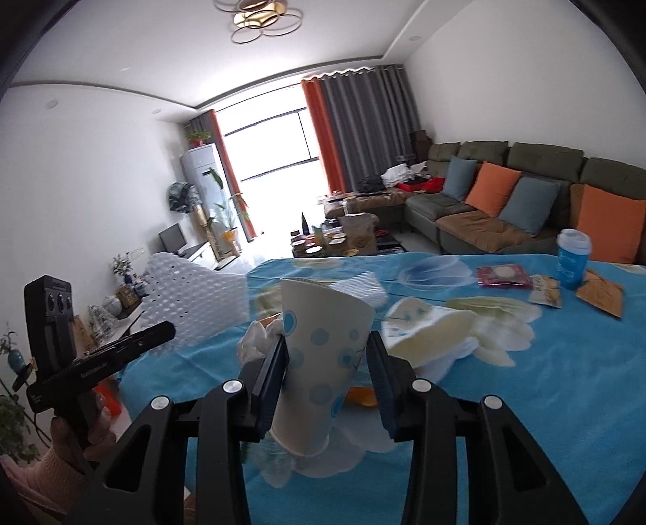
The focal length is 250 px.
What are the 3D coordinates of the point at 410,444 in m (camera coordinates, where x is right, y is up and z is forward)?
(0.067, -0.129, 0.155)

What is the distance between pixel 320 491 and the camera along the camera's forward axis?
13.5cm

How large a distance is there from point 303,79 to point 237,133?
4.583ft

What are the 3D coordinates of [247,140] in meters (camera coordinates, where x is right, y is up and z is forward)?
(-1.284, 2.301, 3.489)

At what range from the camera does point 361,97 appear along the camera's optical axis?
2972 mm

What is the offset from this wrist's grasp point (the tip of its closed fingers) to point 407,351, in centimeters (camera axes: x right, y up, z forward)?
(6.4, -2.0, 5.4)

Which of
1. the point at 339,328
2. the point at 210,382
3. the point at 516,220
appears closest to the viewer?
the point at 339,328

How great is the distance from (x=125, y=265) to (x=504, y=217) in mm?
3045

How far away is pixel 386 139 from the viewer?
3.274m

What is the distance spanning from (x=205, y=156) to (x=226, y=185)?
22.32 inches

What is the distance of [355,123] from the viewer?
124.84 inches

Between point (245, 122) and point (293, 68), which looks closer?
point (293, 68)

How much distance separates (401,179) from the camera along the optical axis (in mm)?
2713

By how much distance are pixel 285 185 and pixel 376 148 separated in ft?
5.270

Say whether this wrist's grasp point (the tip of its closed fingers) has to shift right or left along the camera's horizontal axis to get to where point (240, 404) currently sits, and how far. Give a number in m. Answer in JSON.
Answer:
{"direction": "left", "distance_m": 0.031}

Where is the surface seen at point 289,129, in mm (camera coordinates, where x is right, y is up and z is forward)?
(-577, 2416, 3438)

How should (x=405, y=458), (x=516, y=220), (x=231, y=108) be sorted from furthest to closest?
(x=231, y=108), (x=516, y=220), (x=405, y=458)

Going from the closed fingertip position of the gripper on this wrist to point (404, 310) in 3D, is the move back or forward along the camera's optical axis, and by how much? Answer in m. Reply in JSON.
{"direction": "forward", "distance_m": 0.107}

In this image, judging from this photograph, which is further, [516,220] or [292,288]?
[516,220]

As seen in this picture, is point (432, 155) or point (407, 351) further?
point (432, 155)

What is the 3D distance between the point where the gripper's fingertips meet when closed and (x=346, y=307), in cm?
3.0

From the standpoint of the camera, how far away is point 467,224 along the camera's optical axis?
136.0 cm

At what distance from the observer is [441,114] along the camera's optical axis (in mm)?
2411

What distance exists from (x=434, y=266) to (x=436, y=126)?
3.364 metres

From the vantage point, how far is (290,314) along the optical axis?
0.119 metres

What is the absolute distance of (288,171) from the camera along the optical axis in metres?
3.774

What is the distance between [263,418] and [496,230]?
1539mm
